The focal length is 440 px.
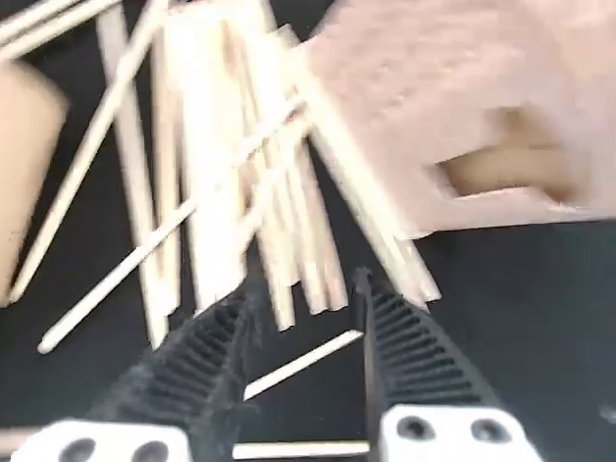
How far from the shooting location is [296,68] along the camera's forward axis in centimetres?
26.9

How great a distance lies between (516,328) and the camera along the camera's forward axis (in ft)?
1.089

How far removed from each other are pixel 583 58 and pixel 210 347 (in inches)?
5.59

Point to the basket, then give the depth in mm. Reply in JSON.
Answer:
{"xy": [466, 114], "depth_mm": 195}

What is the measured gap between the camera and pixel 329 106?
274 mm

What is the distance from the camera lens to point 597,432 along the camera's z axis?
35.6 centimetres

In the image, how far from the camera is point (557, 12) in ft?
0.456

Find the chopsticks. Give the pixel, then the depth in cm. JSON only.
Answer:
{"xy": [216, 192], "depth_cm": 25.0}

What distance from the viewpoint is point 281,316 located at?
0.858ft

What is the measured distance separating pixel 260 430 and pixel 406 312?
172mm

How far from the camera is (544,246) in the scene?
1.141 feet

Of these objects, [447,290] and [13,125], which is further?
[447,290]

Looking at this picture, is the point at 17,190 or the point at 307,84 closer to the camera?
the point at 17,190

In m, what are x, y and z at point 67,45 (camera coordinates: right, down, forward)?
(-0.124, -0.095, 0.228)

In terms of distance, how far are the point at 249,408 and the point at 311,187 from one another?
133 mm

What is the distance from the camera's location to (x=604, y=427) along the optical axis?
359 millimetres

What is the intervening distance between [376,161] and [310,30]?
94 millimetres

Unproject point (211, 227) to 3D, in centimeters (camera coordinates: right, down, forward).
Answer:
(-5.4, -0.2, 24.9)

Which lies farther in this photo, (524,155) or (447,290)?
(447,290)
